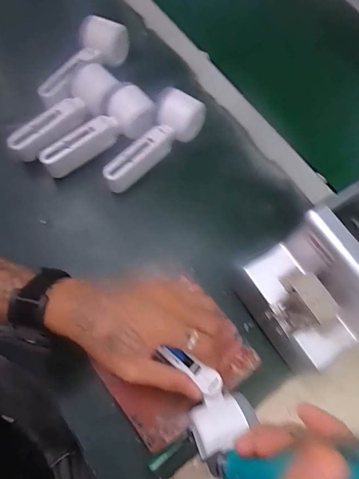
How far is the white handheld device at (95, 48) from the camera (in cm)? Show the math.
Endpoints: (107, 18), (47, 108)
Physical size ≈ 14.8 cm
Size in pixels = √((107 - 47)² + (108 - 18)²) = 108 px
Focal length ≈ 360 px
Distance from the camera = focal length · physical size / size in pixels = 360 · 14.8 / 108 = 49.3 cm
